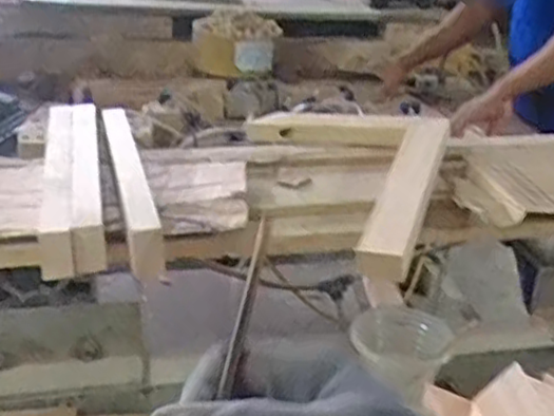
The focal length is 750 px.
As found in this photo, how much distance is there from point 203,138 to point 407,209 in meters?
0.82

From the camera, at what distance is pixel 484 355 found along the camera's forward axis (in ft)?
3.34

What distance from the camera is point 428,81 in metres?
2.35

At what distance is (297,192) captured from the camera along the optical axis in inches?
38.70

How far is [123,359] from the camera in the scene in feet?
3.12

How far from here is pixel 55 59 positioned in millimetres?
2175

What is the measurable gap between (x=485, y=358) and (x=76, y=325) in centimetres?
54.6

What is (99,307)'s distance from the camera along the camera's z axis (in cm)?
95.3

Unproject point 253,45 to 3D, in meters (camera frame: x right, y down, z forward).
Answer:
(-0.062, -0.438, 2.025)

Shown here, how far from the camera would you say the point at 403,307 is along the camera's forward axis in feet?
2.83

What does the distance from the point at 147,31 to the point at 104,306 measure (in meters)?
1.50

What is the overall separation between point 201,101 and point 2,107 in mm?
470

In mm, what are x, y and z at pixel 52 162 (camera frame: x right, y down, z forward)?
(-266, -54, 896)

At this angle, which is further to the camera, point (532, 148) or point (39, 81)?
point (39, 81)

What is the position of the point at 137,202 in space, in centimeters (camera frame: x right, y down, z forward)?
(-14.4, -0.6, 77.9)

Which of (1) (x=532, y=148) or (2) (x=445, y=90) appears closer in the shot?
(1) (x=532, y=148)

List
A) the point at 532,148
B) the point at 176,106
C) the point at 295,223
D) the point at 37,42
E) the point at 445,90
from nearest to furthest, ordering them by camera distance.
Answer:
the point at 295,223, the point at 532,148, the point at 176,106, the point at 37,42, the point at 445,90

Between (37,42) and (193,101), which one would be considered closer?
(193,101)

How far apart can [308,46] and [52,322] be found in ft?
4.66

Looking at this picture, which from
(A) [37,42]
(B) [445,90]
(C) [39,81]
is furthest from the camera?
(B) [445,90]

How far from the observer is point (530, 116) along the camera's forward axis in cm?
177.6

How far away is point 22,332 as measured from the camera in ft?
3.12

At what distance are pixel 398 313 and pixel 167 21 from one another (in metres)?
1.61
